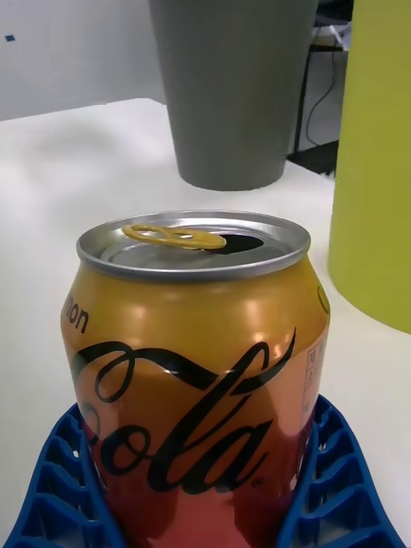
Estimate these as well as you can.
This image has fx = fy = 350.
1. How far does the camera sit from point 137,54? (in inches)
roughly 57.3 inches
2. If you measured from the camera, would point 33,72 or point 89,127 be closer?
point 89,127
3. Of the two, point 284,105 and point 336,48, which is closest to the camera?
point 284,105
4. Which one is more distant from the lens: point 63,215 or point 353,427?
point 63,215
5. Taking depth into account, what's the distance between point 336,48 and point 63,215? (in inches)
roughly 83.6 inches
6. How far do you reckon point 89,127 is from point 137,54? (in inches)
roughly 34.8 inches
